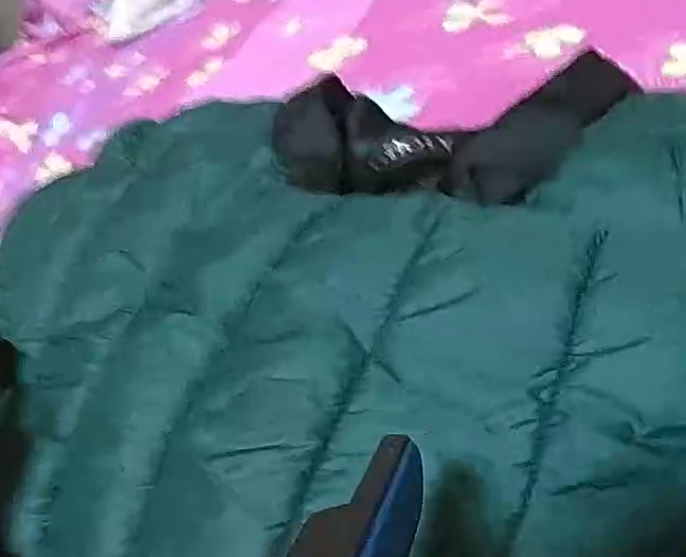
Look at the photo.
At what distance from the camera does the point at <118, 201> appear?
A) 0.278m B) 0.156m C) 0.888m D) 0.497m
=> A) 0.278m
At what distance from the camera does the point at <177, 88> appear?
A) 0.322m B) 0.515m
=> B) 0.515m
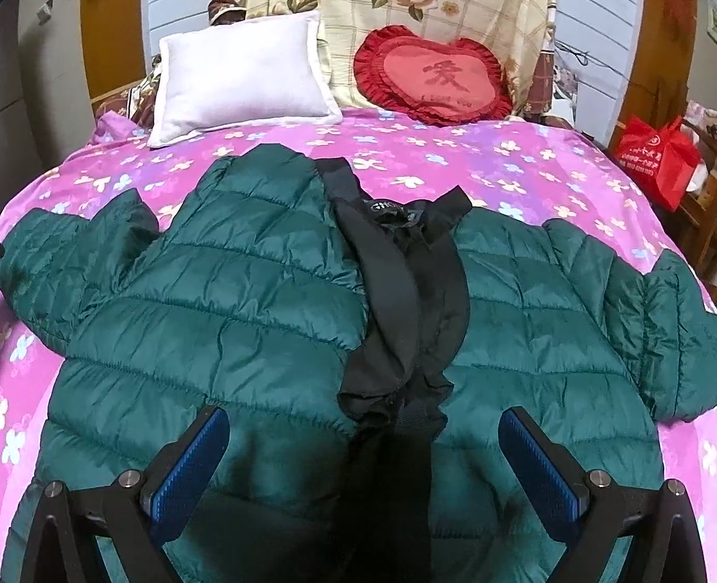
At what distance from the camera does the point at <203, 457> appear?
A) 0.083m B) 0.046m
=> A) 0.083m
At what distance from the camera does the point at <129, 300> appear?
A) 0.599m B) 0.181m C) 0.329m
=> B) 0.181m
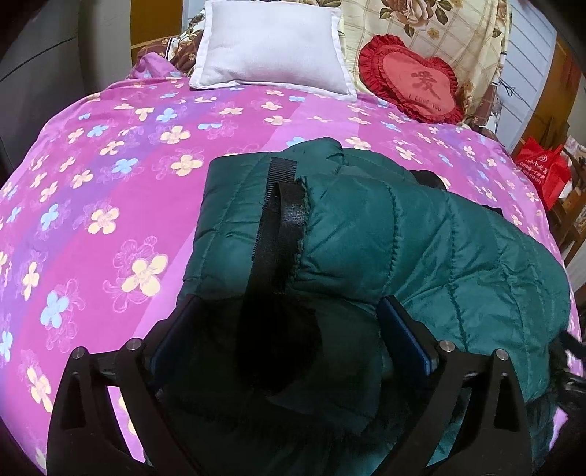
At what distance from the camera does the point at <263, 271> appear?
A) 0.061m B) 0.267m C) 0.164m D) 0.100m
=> D) 0.100m
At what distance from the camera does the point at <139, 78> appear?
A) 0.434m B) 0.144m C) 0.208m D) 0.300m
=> A) 0.434m
